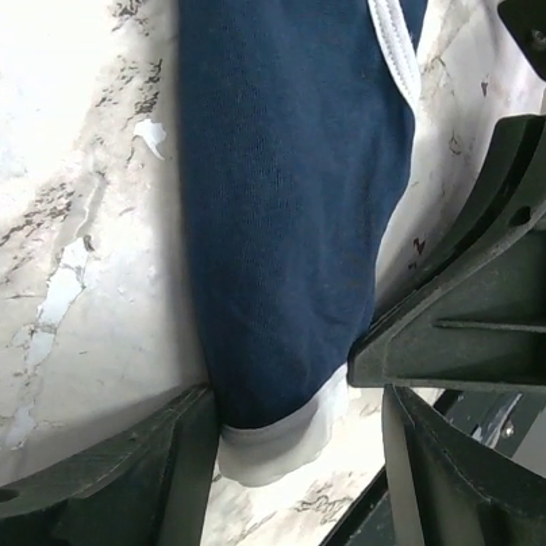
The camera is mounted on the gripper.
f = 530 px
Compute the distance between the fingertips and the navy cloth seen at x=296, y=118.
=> About 73 mm
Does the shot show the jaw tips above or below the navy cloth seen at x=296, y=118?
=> Below
